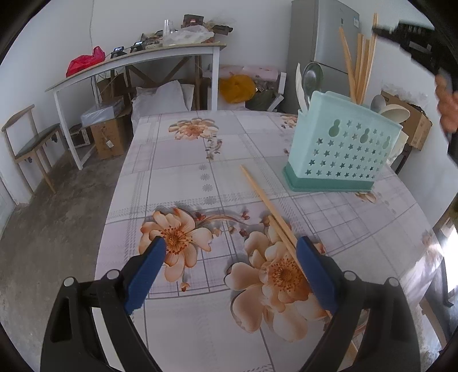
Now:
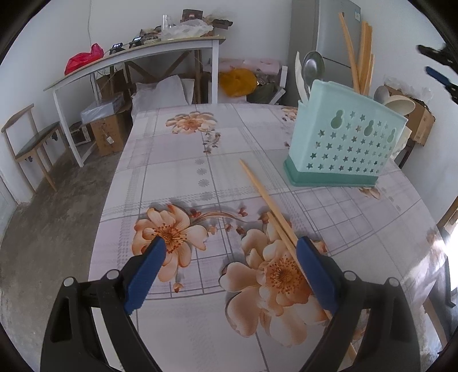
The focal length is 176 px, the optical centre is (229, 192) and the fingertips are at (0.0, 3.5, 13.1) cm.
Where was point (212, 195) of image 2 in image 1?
[215, 199]
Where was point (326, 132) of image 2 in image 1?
[324, 140]
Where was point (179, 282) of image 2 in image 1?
[185, 281]
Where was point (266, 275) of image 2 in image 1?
[269, 274]
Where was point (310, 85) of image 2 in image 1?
[309, 95]
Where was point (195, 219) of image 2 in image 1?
[200, 222]
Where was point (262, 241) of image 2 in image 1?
[264, 243]
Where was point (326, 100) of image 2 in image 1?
[325, 110]
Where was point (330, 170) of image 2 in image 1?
[327, 176]
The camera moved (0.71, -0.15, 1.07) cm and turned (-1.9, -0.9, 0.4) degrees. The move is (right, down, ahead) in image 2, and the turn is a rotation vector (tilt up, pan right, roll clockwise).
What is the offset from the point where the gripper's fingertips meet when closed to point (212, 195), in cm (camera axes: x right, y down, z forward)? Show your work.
Same point in image 1: (215, 199)
Lens distortion: small
Without the rotation = (215, 199) rotated by (1.9, 0.9, -0.4) degrees = (218, 193)
Disparity in x = 218 - 212 = 6 px, too small to triangulate
Estimated depth ≈ 21.3 cm
Right of the camera = (x - centre x) · depth / focal length = (212 - 229) · 21.3 / 176 = -2.1 cm
Down from the camera = (y - centre y) · depth / focal length = (195 - 192) · 21.3 / 176 = 0.4 cm
Offset = (right, down, depth) - fingertips = (-2.1, 0.4, 21.3) - (0.0, 3.5, 13.1) = (-2.1, -3.1, 8.2) cm
Between the fingers? no
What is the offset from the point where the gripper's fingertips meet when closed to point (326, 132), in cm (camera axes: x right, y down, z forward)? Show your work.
Same point in image 1: (324, 140)
Lens distortion: too large to triangulate
Estimated depth ≈ 17.5 cm
Right of the camera ≈ 11.4 cm
Down from the camera ≈ -7.0 cm
Offset = (right, down, depth) - fingertips = (11.4, -7.0, 17.5) - (0.0, 3.5, 13.1) = (11.4, -10.5, 4.4) cm
Between the fingers? no
